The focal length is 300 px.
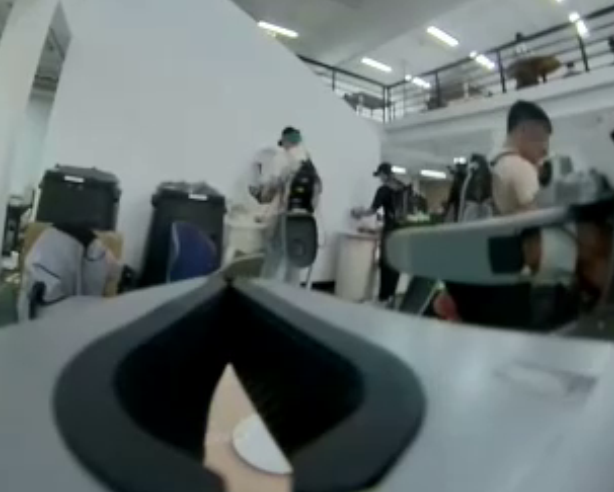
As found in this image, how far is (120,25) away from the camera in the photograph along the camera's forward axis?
2.10 meters

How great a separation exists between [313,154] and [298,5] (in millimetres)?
5484

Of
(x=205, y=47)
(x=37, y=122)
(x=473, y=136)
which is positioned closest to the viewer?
(x=205, y=47)

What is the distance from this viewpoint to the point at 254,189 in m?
3.15

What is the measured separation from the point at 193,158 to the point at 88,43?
1.65 m

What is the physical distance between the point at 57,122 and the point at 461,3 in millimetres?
7794

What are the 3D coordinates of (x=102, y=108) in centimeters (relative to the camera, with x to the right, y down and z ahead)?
(-192.0, -120.2, 224.5)

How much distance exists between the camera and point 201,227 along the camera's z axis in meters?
2.22

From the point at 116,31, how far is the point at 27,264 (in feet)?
8.43

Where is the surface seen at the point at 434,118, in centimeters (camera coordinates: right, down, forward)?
(238.0, -209.7, 519.3)

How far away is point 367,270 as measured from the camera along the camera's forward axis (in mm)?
3762

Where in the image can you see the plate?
(260, 448)

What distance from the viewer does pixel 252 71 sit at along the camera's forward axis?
9.857ft

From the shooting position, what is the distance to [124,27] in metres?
2.13

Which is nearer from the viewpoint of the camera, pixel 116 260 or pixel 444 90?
pixel 116 260

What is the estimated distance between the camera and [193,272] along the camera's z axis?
1.94 metres

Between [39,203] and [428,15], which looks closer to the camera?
[39,203]

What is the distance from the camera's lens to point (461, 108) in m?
4.82
